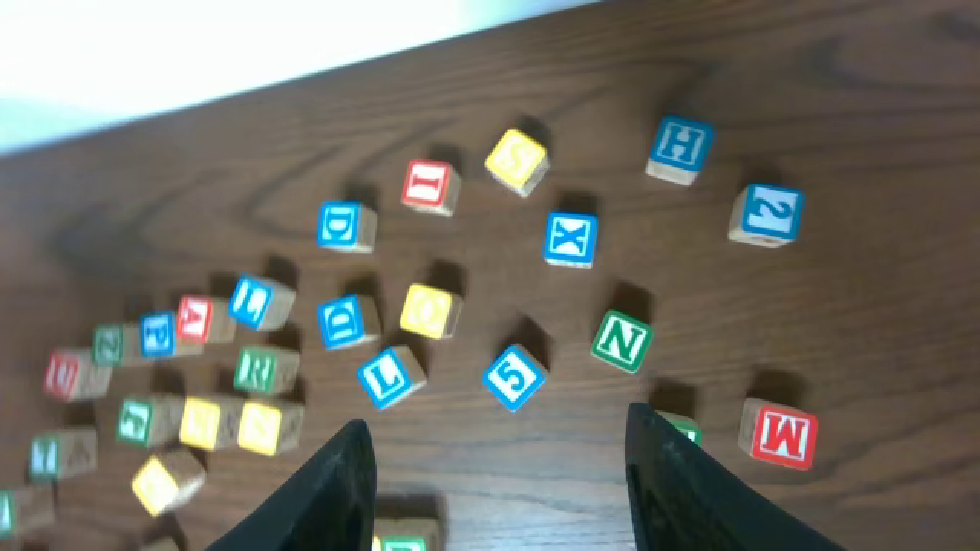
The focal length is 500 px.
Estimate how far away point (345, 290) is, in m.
0.373
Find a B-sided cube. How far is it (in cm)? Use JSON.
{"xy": [767, 213], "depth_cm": 28.7}
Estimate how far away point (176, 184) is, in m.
0.417
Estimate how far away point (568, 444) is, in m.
0.326
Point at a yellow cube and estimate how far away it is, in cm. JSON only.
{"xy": [431, 312], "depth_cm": 32.5}
